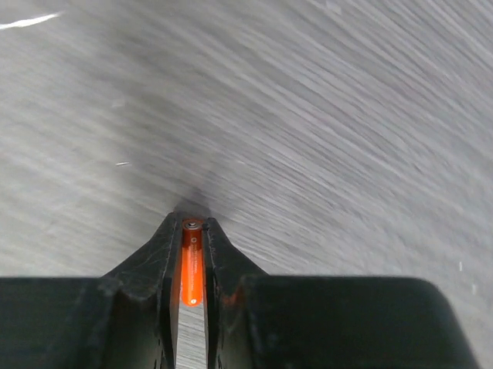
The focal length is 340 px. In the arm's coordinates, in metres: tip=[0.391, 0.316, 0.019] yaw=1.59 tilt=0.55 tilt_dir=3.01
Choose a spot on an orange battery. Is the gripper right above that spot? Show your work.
Orange battery: pixel (191, 246)
Where the gripper would land: (191, 221)
Offset right in the picture ≈ -0.001 m
Offset up in the picture ≈ -0.006 m
Picture right, in the arm's axes = (cos(yaw), sin(yaw)) = (cos(1.59), sin(1.59)) = (-0.019, 1.000)
Picture up, in the arm's axes = (-sin(yaw), cos(yaw)) = (-1.000, -0.019)
Move = offset right · picture right + offset up · picture up = -0.001 · (-0.019, 1.000) + (-0.006) · (-1.000, -0.019) = (0.006, -0.001) m
New position = tip + move = (0.391, 0.316) + (0.006, -0.001) = (0.397, 0.315) m
Length of the move = √(0.006² + (-0.001)²) = 0.006 m
Lined up (within 0.02 m)? 0.006 < 0.02, so yes
